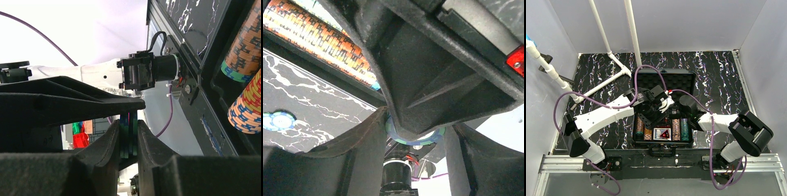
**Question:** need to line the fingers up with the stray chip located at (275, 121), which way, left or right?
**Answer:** Left

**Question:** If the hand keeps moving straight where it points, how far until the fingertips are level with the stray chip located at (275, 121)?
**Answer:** 0.088 metres

